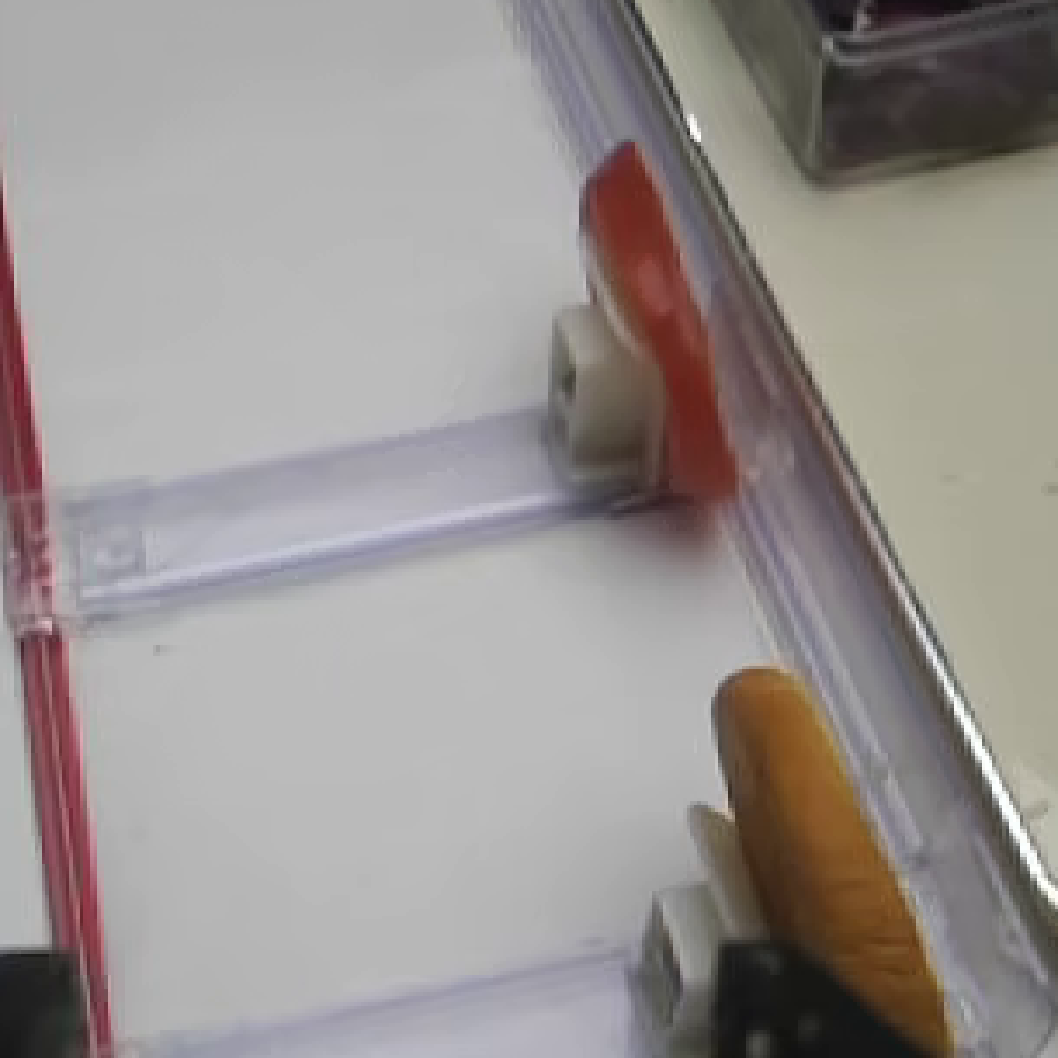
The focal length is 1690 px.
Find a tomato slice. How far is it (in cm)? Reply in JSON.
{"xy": [626, 213], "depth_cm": 36.7}
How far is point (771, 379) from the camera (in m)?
0.405
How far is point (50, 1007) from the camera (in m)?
0.107
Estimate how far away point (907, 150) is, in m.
0.447
